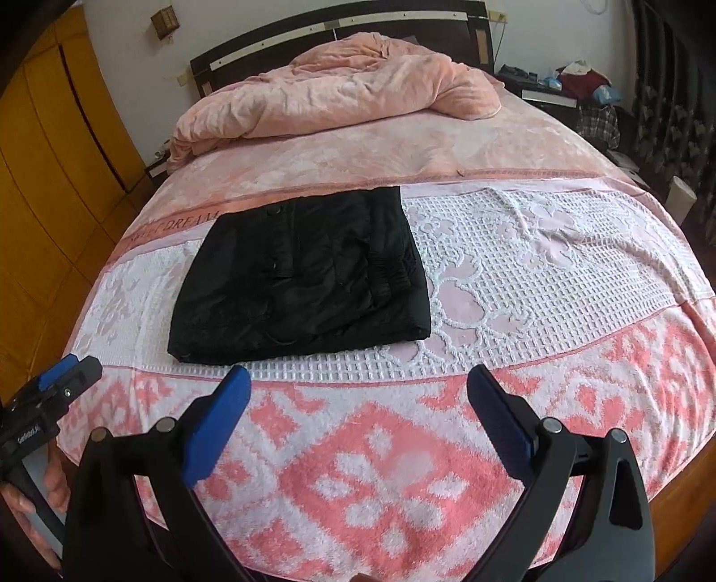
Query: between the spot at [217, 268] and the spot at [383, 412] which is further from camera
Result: spot at [217, 268]
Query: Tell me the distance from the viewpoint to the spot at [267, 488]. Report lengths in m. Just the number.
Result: 0.222
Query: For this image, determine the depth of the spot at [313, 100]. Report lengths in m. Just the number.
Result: 0.697
